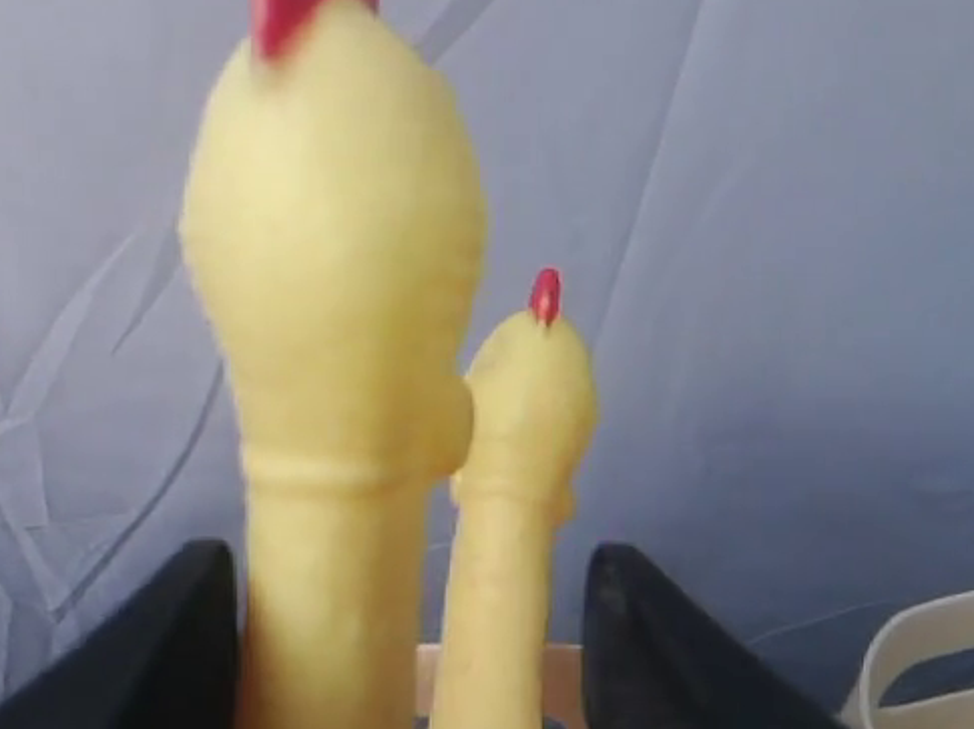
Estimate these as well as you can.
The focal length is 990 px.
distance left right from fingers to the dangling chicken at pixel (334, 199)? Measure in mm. Left 9 mm.
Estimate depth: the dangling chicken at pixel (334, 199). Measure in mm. 102 mm.
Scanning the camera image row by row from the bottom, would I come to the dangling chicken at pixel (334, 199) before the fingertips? No.
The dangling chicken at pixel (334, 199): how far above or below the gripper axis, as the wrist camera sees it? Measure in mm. Up 50 mm.
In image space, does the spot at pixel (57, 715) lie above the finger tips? No.
